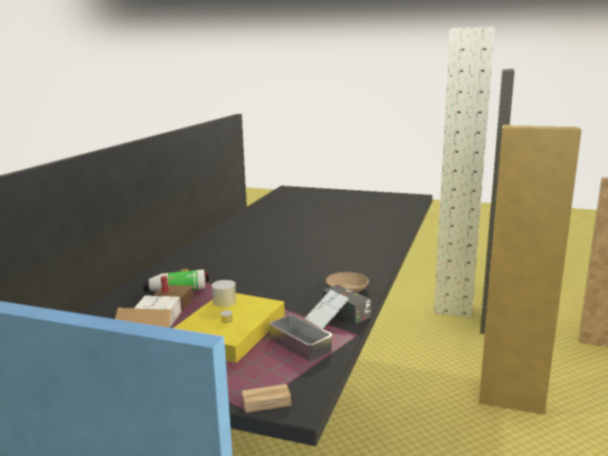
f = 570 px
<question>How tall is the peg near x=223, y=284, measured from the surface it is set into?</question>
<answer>39 mm</answer>
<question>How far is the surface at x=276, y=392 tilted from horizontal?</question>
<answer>1 degree</answer>
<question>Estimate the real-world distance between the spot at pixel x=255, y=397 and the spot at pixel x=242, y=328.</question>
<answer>201 mm</answer>
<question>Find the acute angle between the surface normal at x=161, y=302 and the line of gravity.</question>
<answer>0 degrees</answer>
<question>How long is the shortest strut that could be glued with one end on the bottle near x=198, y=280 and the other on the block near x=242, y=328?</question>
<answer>88 mm</answer>
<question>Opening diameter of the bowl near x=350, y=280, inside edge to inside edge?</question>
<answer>93 mm</answer>
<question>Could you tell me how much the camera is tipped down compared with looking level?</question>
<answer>18 degrees</answer>
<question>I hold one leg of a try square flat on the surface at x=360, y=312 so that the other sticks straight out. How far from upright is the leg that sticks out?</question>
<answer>90 degrees</answer>
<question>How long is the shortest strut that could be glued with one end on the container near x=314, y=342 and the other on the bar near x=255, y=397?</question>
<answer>104 mm</answer>
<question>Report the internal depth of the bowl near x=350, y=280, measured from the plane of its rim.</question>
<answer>21 mm</answer>
